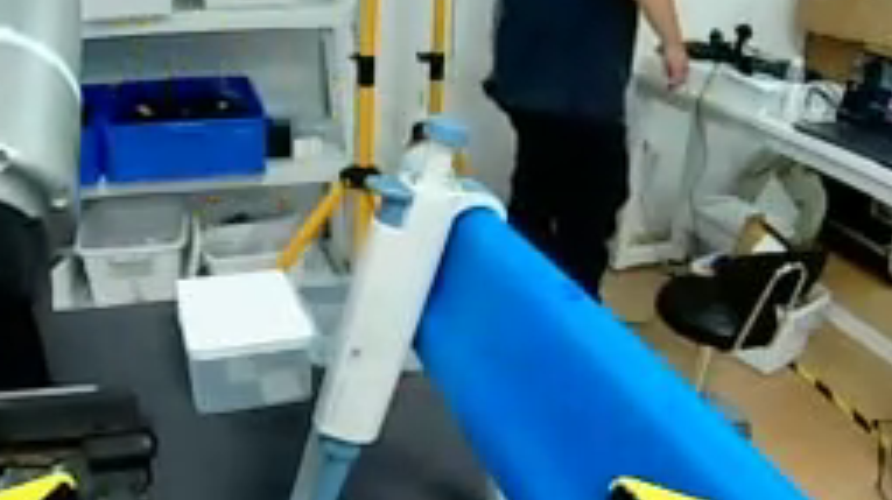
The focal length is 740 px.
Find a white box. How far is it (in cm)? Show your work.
Pixel: (250, 337)
Endpoints: (186, 349), (314, 330)
Apparent span = √((314 − 186)² + (349 − 330)²) = 129 px
True span ≈ 10.5 cm
Depth = focal length × true span / apparent span = 740 × 10.5 / 129 = 60.2 cm
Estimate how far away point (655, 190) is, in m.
2.788
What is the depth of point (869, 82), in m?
1.675
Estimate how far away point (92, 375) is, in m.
0.640
